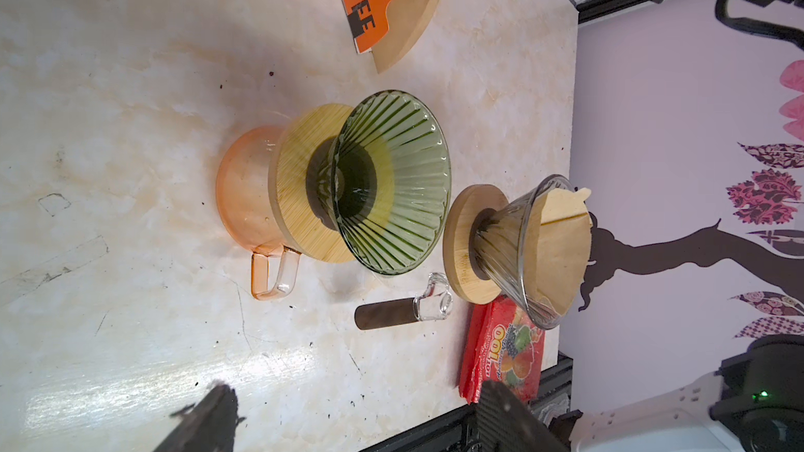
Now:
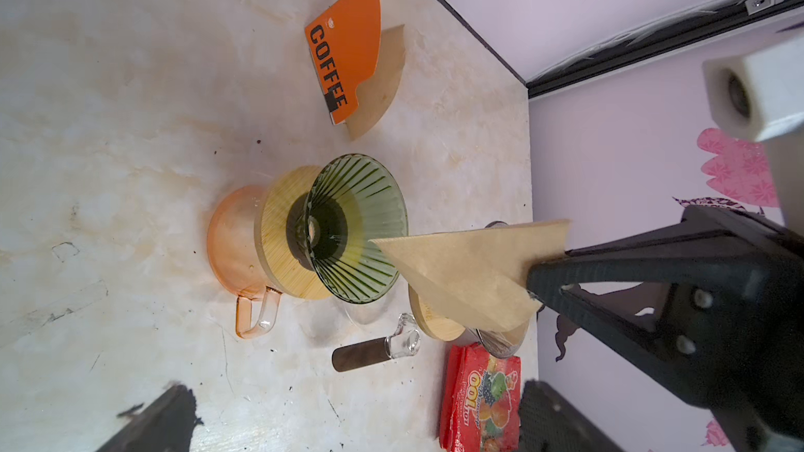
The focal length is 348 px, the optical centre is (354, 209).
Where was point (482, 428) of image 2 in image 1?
[503, 379]
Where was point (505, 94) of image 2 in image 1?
[553, 18]
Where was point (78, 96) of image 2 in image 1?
[49, 14]
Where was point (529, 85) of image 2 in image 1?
[580, 7]
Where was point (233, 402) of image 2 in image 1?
[251, 359]
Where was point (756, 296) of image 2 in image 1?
out of view
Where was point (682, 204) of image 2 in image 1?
[749, 151]
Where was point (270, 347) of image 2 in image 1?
[289, 303]
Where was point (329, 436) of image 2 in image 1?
[350, 388]
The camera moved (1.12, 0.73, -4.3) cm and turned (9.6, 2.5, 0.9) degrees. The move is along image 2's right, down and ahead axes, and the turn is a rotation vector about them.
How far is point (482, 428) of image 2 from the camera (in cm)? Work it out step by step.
Same point in image 1: (503, 379)
Lens distortion: small, but non-square pixels can throw off triangulation
Depth by eye: about 50.4 cm
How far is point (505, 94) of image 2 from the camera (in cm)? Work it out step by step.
Same point in image 1: (553, 18)
Lens distortion: small, but non-square pixels can throw off triangulation
Depth by eye: about 77.5 cm
